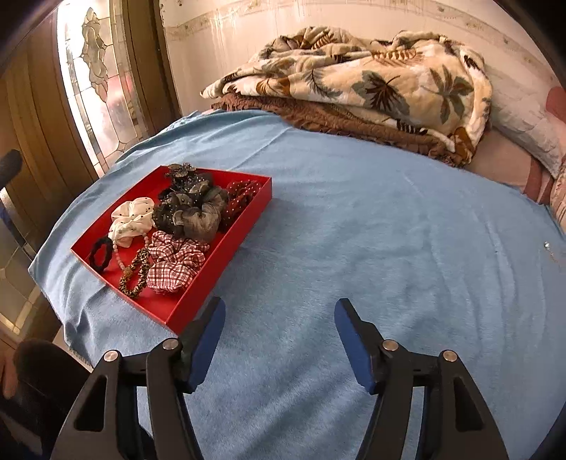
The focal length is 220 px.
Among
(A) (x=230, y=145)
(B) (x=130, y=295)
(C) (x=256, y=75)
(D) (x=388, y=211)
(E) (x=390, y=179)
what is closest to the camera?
(B) (x=130, y=295)

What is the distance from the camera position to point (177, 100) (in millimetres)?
920

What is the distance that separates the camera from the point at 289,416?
0.424 ft

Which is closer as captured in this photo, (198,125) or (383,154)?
(383,154)

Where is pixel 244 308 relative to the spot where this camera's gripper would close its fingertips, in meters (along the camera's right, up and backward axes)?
(-0.035, -0.026, -0.072)

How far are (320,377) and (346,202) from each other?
239 millimetres

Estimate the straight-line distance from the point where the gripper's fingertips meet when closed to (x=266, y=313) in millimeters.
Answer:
74

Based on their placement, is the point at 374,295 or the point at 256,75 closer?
the point at 374,295

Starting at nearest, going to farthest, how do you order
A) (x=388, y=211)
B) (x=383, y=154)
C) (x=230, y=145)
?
(x=388, y=211)
(x=383, y=154)
(x=230, y=145)

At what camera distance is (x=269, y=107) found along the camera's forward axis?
1.890 ft

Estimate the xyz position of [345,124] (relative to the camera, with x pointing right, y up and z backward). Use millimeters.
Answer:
(169, 305, -477)

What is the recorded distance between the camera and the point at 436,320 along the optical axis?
0.558ft

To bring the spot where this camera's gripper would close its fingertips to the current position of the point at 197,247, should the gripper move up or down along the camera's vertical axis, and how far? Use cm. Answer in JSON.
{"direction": "up", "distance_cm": 3.2}

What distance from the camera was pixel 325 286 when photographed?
0.701 feet

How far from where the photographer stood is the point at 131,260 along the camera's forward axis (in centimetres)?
24.0

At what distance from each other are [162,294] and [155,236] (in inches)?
2.73

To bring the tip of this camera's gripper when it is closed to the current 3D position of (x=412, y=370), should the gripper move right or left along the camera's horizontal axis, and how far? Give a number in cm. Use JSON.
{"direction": "right", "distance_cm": 4.6}

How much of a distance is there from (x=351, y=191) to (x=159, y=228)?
282 millimetres

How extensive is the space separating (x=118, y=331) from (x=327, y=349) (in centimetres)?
22.0

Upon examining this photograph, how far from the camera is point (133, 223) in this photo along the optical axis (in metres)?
0.244

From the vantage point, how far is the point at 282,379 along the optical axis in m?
0.152

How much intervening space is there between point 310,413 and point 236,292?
0.136 metres

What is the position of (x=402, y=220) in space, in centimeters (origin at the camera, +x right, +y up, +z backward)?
(17.6, 3.4, -27.5)

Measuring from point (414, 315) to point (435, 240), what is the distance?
0.429 feet

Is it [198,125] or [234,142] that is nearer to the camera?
[234,142]

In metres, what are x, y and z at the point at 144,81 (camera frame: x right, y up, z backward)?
(-0.682, 0.817, -0.698)

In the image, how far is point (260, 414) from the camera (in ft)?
0.432
